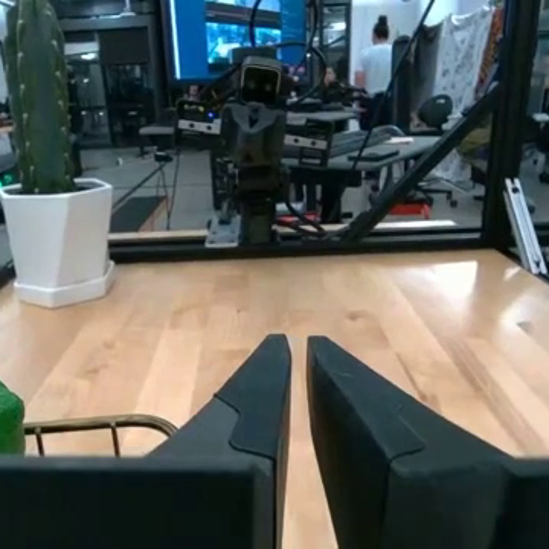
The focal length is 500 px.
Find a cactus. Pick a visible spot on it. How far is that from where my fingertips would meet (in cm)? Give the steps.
Where the fingertips would meet: at (295, 365), depth ≈ 11.0 cm
Cactus: at (34, 40), depth ≈ 53.1 cm
Ahead = object depth - fingertip depth = 53.1 - 11.0 = 42.1 cm
Right of the fingertips ≈ -24.3 cm
Down from the fingertips ≈ -27.8 cm
Straight-line distance = √(ahead² + right² + down²) = √(42.1² + (-24.3)² + (-27.8)²) = 56.0 cm
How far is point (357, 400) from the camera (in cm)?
7.5
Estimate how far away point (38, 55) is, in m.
0.537
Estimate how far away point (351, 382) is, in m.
0.081
